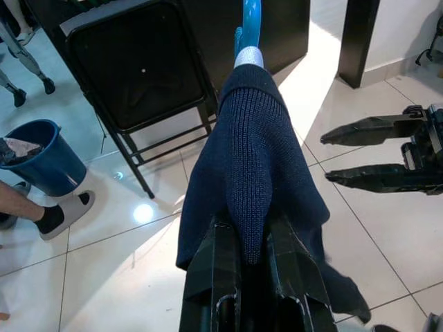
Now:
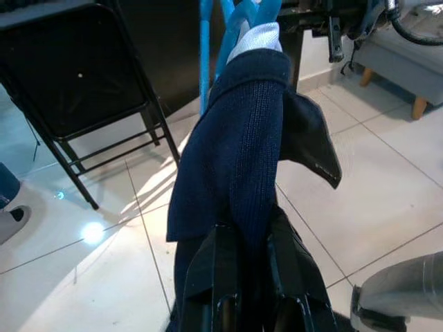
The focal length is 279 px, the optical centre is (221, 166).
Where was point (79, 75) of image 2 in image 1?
[143, 71]
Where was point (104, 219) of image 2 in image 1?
[159, 209]
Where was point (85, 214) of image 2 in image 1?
[142, 202]
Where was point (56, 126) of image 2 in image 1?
[120, 119]
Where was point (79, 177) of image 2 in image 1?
[139, 167]
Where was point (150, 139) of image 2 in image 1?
[205, 133]
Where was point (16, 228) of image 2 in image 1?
[83, 211]
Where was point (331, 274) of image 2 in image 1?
[391, 289]
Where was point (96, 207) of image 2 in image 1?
[152, 197]
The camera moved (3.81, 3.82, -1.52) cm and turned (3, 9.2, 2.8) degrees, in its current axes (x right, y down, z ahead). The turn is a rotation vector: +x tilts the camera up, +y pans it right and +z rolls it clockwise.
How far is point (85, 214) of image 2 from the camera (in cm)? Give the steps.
Same point in image 1: (142, 202)
Lens distortion: small
Corrected for the turn = (142, 202) rotated by (-3, -9.2, -2.8) degrees = (92, 225)
Disparity in y = 225 - 214 = 11 px
Pixels from centre = 225 - 166 = 59 px
Depth = (focal length * move down - pixels from centre * move ahead) / disparity = (279 * 3.82 - 59 * (-1.52)) / 11 = (1065.78 - (-89.68)) / 11 = 1155.46 / 11 = 105.0 cm
